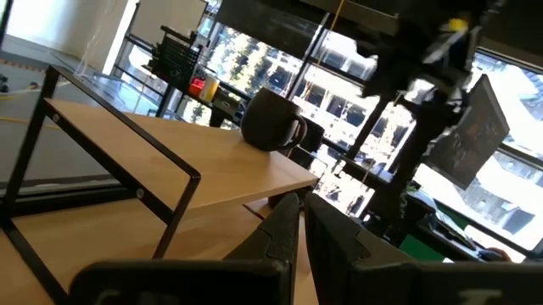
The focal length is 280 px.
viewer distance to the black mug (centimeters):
49.8
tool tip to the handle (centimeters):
42.4
